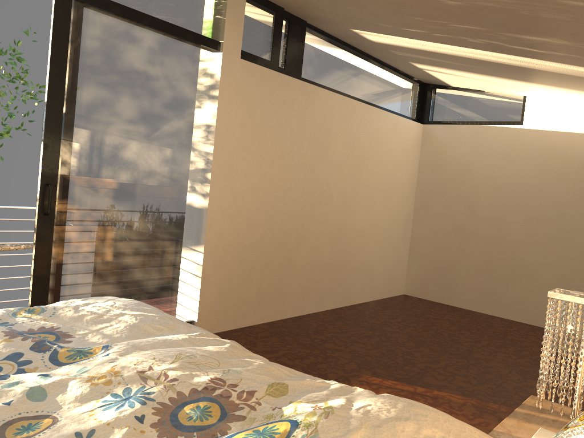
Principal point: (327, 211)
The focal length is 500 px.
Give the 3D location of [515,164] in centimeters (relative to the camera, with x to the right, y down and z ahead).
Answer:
(192, -48, 514)

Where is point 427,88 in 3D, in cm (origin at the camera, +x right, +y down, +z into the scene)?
(116, -143, 585)

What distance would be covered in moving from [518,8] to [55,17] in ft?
7.94

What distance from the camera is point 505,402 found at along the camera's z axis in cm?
293

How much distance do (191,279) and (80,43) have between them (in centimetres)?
163

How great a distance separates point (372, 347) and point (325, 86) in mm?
2266

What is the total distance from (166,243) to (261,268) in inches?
35.0

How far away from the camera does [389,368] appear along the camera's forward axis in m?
3.31

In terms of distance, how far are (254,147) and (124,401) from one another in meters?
2.79

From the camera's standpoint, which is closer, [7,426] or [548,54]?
[7,426]

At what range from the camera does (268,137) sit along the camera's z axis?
3871 millimetres

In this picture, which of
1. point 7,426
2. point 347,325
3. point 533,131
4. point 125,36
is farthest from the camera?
point 533,131

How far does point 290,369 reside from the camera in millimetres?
1514

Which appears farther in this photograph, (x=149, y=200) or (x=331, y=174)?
(x=331, y=174)

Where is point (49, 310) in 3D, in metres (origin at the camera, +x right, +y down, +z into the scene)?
(-0.98, 0.35, 1.78)

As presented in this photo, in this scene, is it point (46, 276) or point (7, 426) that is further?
point (46, 276)

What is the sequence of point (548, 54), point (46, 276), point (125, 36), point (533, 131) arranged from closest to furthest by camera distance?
point (46, 276)
point (125, 36)
point (548, 54)
point (533, 131)

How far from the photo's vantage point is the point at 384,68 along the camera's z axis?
520cm

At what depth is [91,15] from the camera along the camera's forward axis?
275cm

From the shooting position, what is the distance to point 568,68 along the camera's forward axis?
366 centimetres

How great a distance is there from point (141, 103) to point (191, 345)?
1971 millimetres

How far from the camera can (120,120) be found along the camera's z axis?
2.95 m

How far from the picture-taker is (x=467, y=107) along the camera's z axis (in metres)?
5.56
